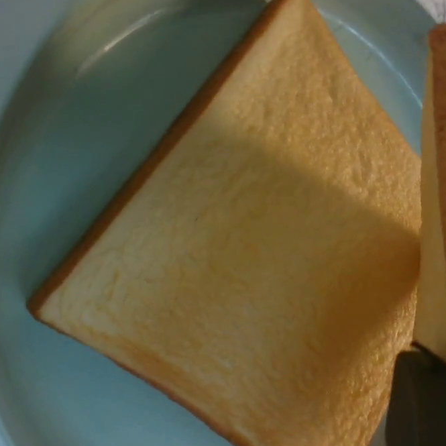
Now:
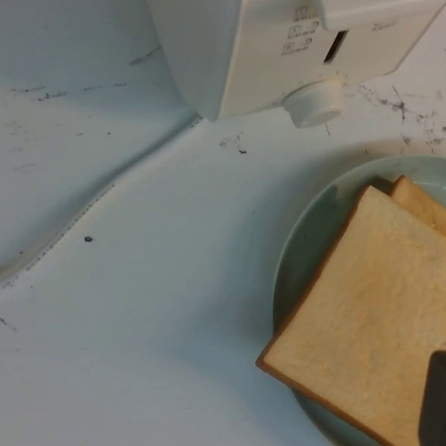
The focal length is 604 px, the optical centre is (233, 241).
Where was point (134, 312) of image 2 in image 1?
out of view
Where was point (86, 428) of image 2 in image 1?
out of view
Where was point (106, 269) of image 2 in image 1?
out of view
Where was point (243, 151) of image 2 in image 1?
out of view
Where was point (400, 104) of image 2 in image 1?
out of view
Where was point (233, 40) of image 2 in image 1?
out of view
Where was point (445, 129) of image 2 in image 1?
out of view
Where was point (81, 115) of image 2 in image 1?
out of view
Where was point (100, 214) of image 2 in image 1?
out of view
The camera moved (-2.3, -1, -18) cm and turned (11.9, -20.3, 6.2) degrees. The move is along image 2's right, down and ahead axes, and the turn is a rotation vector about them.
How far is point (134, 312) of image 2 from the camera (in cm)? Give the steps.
Match in image 1: out of view, so can't triangulate
Estimated depth: about 33.4 cm
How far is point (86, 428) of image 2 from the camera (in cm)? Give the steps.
Match in image 1: out of view, so can't triangulate
Estimated depth: about 32.0 cm
